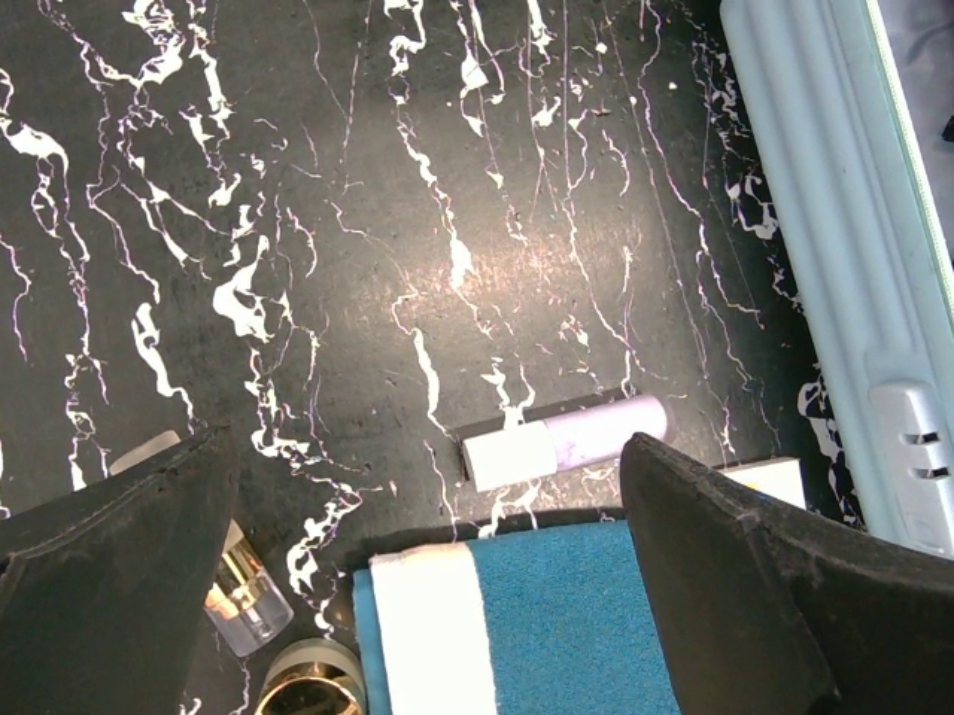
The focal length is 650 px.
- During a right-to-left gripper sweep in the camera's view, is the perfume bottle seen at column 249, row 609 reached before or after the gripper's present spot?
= after
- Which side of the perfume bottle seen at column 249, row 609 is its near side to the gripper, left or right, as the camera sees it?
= right
